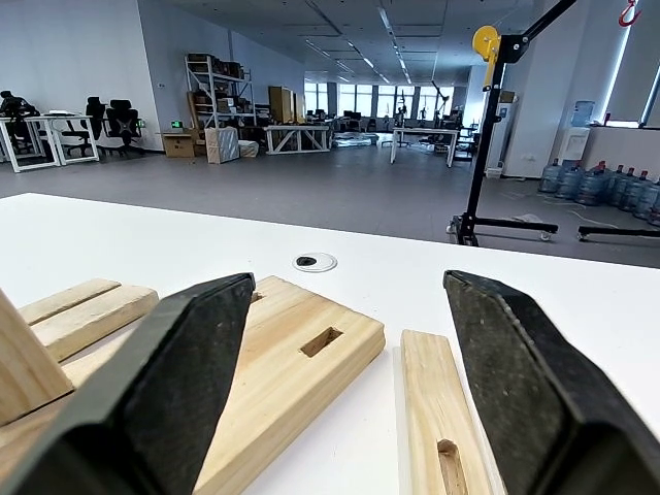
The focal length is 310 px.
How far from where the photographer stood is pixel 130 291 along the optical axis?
0.974 ft

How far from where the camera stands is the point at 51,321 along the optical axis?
0.830 ft

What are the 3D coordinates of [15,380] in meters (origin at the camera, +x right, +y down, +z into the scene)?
(-0.175, 0.063, 0.165)

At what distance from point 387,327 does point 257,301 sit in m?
0.119

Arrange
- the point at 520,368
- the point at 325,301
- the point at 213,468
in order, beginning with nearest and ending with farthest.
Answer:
the point at 520,368
the point at 213,468
the point at 325,301

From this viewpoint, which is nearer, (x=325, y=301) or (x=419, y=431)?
(x=419, y=431)

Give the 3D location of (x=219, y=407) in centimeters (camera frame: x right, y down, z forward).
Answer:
(-3.0, 3.6, 7.8)

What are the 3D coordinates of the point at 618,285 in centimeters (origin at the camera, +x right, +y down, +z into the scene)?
(33.2, 2.7, 37.3)

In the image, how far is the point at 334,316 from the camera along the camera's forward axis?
252mm

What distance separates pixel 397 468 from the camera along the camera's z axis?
0.173 metres

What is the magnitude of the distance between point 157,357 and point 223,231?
1.580ft

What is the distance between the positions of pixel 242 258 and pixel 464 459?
34.0cm

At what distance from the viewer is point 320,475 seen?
0.553ft

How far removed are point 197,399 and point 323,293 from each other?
0.895ft

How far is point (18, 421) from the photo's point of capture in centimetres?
16.6

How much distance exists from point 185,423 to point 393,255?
390mm

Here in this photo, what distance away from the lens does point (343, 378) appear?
0.692 feet

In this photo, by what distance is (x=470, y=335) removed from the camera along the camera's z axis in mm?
83

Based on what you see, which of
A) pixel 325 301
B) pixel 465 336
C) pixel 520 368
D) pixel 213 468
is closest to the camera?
pixel 520 368

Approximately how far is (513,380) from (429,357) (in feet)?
0.534

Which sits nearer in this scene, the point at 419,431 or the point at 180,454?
the point at 180,454

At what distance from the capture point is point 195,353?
6.8cm

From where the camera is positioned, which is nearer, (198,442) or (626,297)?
(198,442)
